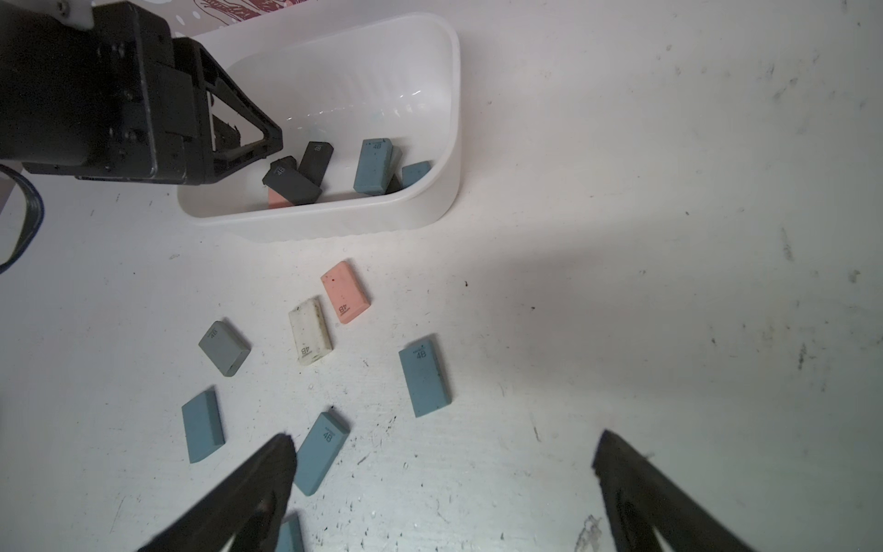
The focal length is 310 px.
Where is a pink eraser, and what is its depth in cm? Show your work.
Pixel: (345, 292)
Endpoints: (332, 268), (357, 316)
Size in pixels = √((357 - 332)² + (316 - 268)²) = 54 px
Physical size ≈ 4.6 cm
Depth = focal length · physical size / size in pixels = 310 · 4.6 / 54 = 26.4 cm
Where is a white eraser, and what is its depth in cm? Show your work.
Pixel: (308, 320)
Endpoints: (300, 303), (316, 359)
Size in pixels = √((316 - 300)² + (359 - 303)²) = 58 px
Physical size ≈ 4.7 cm
Depth = focal length · physical size / size in pixels = 310 · 4.7 / 58 = 25.1 cm
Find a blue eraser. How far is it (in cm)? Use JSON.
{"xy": [323, 443], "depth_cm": 22.0}
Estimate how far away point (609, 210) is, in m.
0.230
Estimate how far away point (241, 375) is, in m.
0.265
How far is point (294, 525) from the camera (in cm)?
21.3
